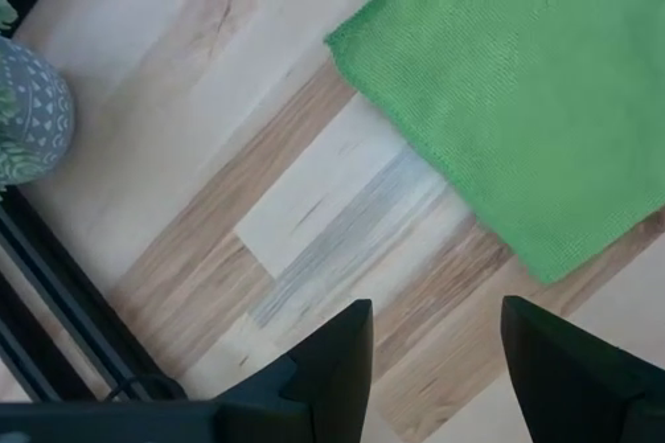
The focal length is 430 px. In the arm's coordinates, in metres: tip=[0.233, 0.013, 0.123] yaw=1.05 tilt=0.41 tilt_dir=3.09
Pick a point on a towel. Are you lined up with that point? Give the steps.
Towel: at (565, 119)
Where the gripper would land: (459, 279)
Gap right in the picture ≈ 0.057 m
Gap up in the picture ≈ 0.087 m
Picture right, in the arm's axes = (cos(yaw), sin(yaw)) = (cos(1.05), sin(1.05)) = (0.498, 0.867)
Picture up, in the arm's axes = (-sin(yaw), cos(yaw)) = (-0.867, 0.498)
Move = gap right × picture right + gap up × picture up = 0.057 × (0.498, 0.867) + 0.087 × (-0.867, 0.498) = (-0.047, 0.093) m
Goal = tip + move = (0.233, 0.013) + (-0.047, 0.093) = (0.186, 0.106) m
Length of the move = √((-0.047)² + 0.093²) = 0.104 m
Lined up (within 0.02 m)? 0.104 ≥ 0.02, so no
